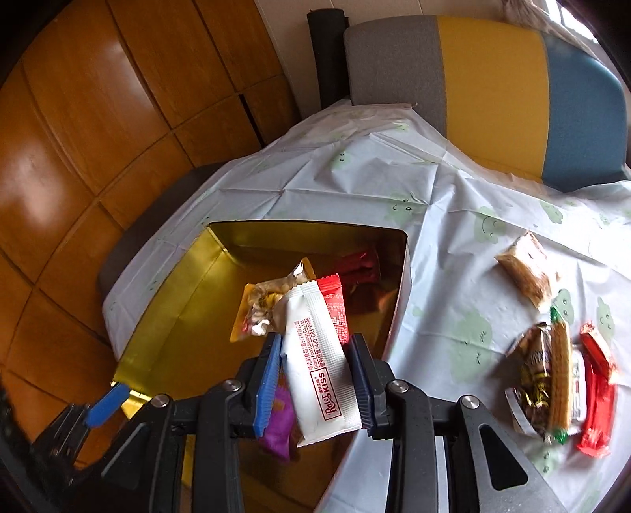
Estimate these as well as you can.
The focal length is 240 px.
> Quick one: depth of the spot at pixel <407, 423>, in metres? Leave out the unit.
0.061
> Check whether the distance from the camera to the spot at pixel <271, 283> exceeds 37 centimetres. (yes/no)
No
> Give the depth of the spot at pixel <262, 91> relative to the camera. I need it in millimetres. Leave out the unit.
958
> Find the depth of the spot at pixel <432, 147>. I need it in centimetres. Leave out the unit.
41.7
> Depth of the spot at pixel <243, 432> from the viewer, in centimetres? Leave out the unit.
6.6
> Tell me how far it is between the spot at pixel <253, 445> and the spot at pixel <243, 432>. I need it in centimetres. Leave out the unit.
15.1
